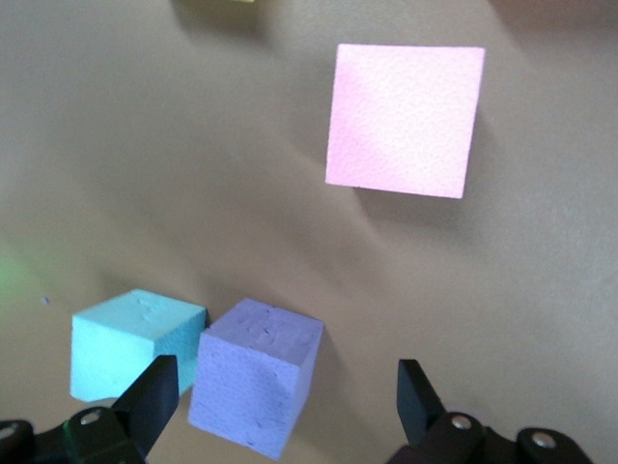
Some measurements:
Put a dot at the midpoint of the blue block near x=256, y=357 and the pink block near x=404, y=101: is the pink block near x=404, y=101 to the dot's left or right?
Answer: right
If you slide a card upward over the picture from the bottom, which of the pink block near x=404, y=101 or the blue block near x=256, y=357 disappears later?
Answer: the pink block
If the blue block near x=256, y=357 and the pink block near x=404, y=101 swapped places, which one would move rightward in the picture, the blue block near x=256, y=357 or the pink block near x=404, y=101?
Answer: the blue block
